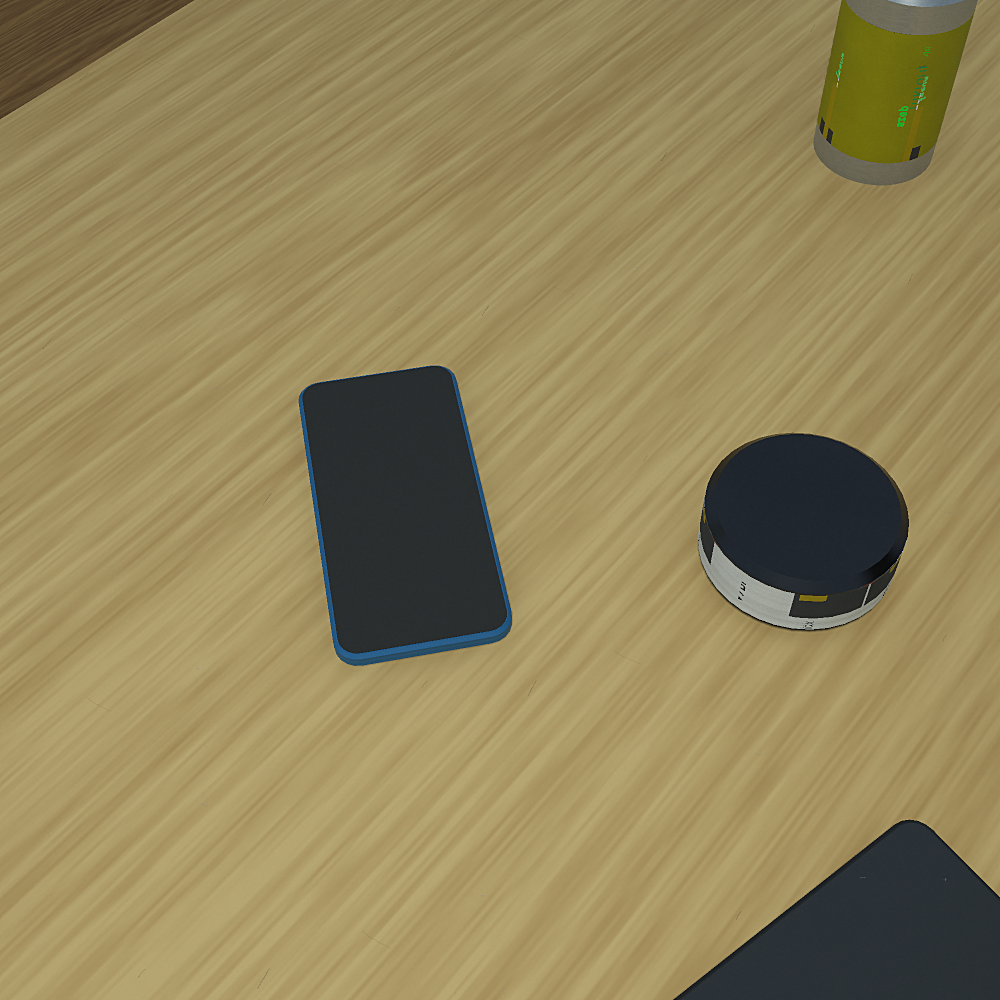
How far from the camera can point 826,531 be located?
58.1 cm

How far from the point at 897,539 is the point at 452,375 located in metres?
0.221

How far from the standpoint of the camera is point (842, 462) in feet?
1.980

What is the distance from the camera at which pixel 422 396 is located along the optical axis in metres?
0.665

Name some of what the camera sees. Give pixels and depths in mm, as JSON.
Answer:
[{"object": "phone", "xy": [401, 517], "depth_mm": 622}]

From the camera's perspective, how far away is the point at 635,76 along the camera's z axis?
82.6 centimetres

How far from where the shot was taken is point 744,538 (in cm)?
58.0

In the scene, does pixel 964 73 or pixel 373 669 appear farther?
pixel 964 73

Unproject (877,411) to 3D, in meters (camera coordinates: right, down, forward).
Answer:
(0.178, -0.042, 0.667)

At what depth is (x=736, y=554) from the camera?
22.71 inches

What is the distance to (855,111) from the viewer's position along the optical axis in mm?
736

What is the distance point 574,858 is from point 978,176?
0.454 m

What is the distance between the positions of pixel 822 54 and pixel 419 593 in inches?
17.60

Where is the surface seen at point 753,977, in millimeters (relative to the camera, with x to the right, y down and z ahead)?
(89, 168, 497)

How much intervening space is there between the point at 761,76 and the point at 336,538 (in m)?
0.404

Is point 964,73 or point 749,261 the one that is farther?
point 964,73

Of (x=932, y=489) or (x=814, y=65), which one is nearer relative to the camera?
(x=932, y=489)

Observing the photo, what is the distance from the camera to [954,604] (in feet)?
1.971
